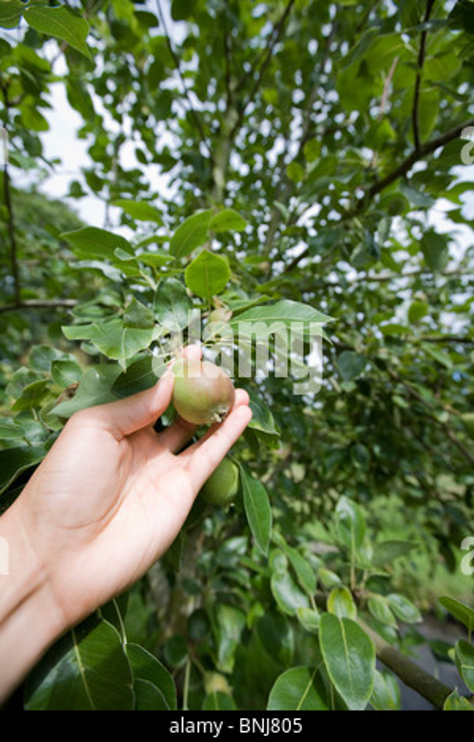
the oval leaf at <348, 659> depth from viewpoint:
29 cm
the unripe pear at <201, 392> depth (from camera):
26 cm
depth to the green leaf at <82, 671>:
21 cm
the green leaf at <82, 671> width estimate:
5 cm
